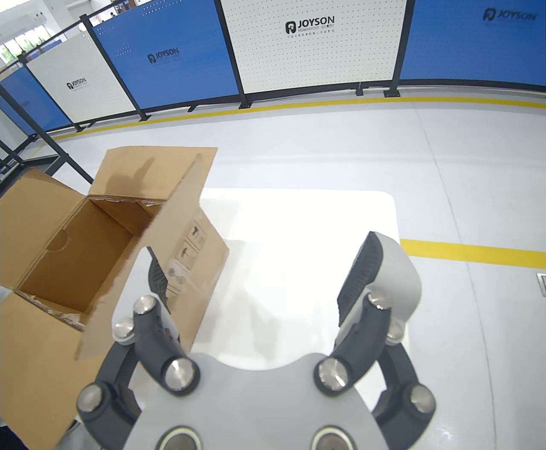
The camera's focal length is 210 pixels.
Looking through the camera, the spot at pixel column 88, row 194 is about 0.44 meters away.
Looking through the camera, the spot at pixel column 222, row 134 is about 2.00 meters away.
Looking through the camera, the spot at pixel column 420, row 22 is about 1.38 meters away.
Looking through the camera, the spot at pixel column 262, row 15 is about 1.63 meters away.
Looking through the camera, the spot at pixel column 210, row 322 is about 0.40 meters away.
